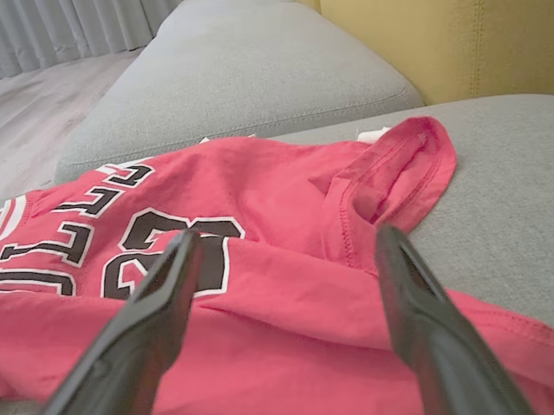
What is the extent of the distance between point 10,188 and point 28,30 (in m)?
2.545

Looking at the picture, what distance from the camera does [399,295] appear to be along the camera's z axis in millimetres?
85

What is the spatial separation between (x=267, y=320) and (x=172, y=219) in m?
0.130

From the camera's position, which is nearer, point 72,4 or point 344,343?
point 344,343

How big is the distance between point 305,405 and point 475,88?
51.5 cm

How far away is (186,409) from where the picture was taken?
173mm

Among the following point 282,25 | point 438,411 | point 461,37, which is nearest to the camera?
point 438,411

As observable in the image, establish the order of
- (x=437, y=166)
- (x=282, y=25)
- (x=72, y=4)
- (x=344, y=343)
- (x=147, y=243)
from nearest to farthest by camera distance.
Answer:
(x=344, y=343) < (x=147, y=243) < (x=437, y=166) < (x=282, y=25) < (x=72, y=4)

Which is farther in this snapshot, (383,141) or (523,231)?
(383,141)

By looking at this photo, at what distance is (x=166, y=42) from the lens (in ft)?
3.649

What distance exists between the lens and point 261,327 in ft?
0.629

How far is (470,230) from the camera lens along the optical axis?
244 millimetres

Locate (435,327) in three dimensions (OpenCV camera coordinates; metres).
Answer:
(0.029, 0.022, 0.077)

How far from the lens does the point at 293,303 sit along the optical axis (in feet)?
0.616

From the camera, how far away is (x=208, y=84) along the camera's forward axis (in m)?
0.674

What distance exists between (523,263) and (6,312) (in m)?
0.268

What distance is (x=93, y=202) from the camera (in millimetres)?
275

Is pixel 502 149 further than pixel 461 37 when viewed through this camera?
No

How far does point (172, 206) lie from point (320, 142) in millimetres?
171

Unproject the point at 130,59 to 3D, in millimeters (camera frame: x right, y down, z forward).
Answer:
(-1054, -1068, 3084)

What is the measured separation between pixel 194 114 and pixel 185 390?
487 millimetres

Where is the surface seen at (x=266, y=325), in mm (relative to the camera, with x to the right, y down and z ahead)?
(-5, 53, 192)

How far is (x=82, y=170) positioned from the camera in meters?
0.590
